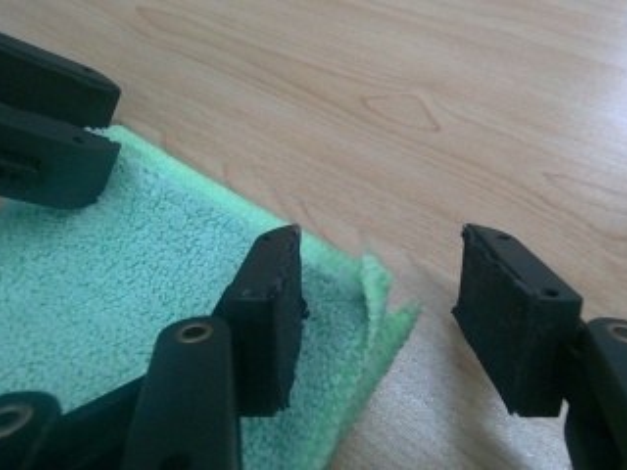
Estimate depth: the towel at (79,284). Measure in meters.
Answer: 0.105 m
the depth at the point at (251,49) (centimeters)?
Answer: 18.0 cm
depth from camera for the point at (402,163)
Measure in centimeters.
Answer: 13.9 cm
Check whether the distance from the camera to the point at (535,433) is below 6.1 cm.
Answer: nope
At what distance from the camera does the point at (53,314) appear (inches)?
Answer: 4.0 in
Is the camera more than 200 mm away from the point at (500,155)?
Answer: nope
